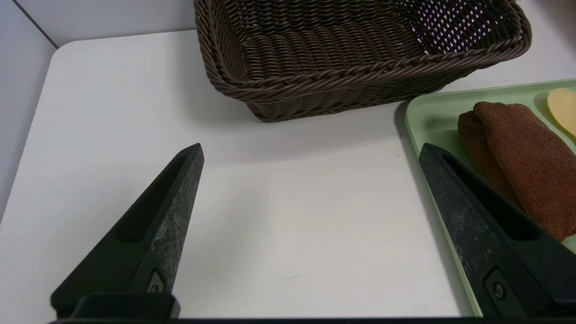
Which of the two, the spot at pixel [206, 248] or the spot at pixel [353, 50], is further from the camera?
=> the spot at pixel [353, 50]
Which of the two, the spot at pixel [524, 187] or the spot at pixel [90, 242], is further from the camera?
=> the spot at pixel [90, 242]
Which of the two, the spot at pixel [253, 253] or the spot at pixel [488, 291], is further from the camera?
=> the spot at pixel [253, 253]
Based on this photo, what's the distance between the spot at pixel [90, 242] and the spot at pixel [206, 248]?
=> about 11.3cm
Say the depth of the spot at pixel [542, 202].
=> about 23.2cm
